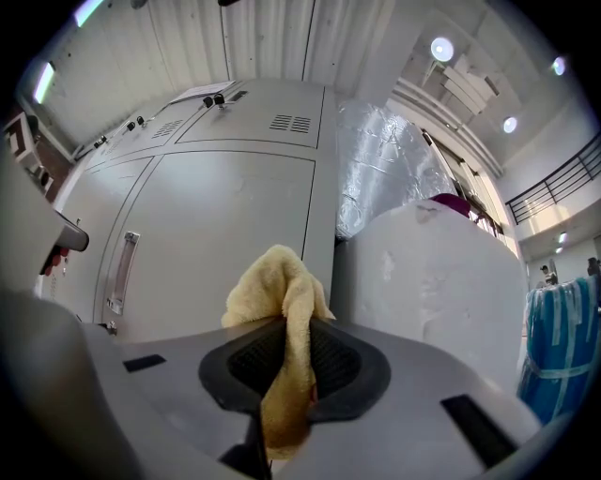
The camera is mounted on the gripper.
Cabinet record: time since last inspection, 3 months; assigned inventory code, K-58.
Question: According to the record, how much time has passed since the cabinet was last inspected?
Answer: The cabinet was last inspected 3 months ago.

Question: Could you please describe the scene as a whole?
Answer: The wide-angle view shows an indoor space with large pale grey cabinets, a shiny silver covering and ceiling lights. In the foreground, a gripper holds a yellow cloth. A blue wrapped object and a dark railing are visible on the right.

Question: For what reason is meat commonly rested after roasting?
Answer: Meat is rested so that it retains more of its juices when it is carved.

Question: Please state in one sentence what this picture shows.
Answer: A gripper with dark jaws holds a soft yellow cloth in front of a large pale grey cabinet.

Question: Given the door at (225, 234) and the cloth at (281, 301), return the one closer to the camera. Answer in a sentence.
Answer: Looking at the door at (225, 234) and the cloth at (281, 301), what sits nearer the lens is the cloth.

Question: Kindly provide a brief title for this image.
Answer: Gripper Holding a Yellow Cloth

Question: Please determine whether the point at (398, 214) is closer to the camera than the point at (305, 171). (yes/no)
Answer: Yes.

